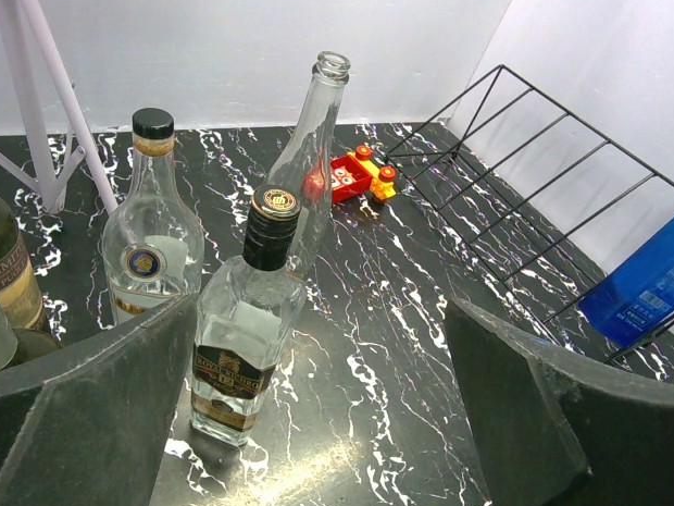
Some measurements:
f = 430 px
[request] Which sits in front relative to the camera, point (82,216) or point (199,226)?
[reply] Point (199,226) is closest.
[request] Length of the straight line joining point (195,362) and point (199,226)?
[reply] The distance is about 13.3 cm.
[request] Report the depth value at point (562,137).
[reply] Approximately 85.0 cm.
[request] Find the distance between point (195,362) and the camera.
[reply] Estimated at 32.4 cm.
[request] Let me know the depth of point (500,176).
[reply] The camera is 95.1 cm from point (500,176).
